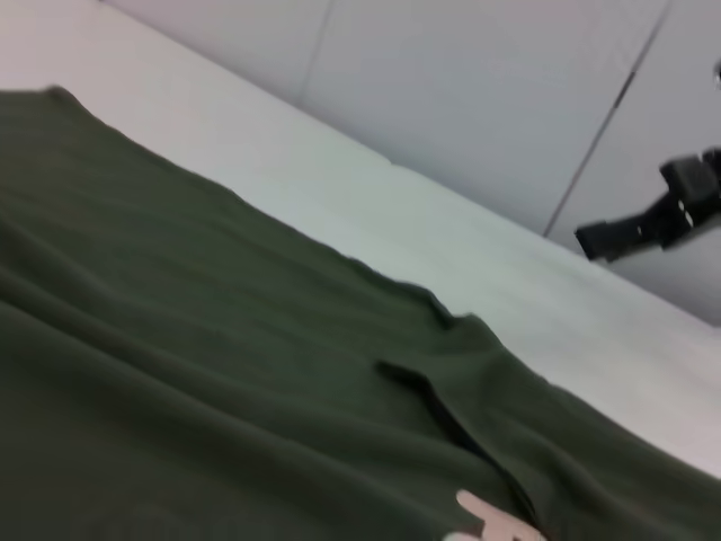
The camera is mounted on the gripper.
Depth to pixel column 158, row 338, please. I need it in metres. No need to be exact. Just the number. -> 0.31
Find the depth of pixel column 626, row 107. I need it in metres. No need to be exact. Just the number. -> 0.76
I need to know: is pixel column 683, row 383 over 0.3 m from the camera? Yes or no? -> Yes
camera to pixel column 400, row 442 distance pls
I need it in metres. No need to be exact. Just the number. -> 0.30
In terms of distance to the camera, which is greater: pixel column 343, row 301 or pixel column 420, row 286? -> pixel column 420, row 286
